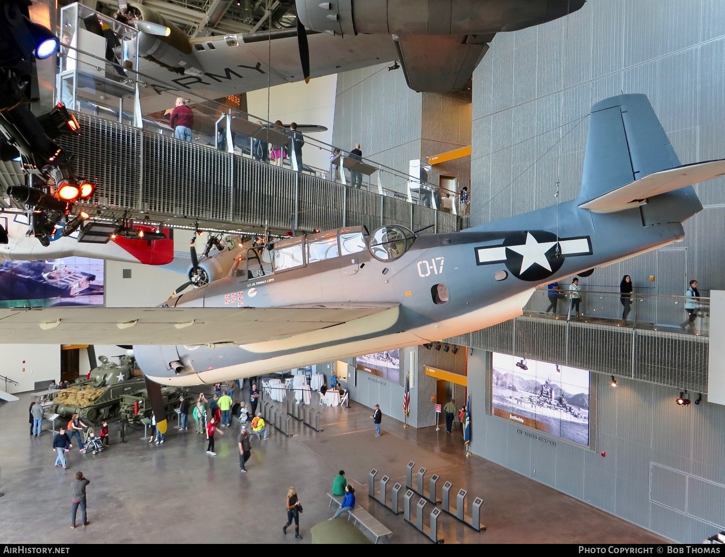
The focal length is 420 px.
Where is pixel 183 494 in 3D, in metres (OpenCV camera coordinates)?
(-3.89, 4.70, 9.16)

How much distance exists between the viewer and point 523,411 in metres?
11.2

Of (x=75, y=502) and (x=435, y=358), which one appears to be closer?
(x=75, y=502)

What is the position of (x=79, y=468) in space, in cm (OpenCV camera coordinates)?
(-717, 481, 1066)

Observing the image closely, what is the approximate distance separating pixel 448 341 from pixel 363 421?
5.14 m

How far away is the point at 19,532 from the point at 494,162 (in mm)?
14304

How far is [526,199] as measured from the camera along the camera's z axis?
40.0ft

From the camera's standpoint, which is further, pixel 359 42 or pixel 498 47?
pixel 498 47

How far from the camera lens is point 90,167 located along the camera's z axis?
5.66 meters

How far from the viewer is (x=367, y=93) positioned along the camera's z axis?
20.0 m

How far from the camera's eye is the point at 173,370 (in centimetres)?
730

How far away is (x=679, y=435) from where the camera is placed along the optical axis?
27.3 feet

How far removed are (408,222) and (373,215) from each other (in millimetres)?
1824

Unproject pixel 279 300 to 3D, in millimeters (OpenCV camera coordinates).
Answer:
(-1314, 348, 6656)

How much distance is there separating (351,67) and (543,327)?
8.12 meters

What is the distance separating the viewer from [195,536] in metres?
7.57

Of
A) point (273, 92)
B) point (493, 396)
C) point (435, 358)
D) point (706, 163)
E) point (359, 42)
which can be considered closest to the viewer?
point (706, 163)

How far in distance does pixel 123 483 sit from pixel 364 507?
5620 millimetres

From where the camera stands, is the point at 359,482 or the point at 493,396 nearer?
the point at 359,482

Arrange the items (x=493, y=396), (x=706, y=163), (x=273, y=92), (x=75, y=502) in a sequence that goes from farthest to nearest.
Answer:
(x=273, y=92), (x=493, y=396), (x=75, y=502), (x=706, y=163)

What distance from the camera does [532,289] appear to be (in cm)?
568

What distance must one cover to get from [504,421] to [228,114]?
33.9 feet

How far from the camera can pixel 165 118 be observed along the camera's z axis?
6918 mm
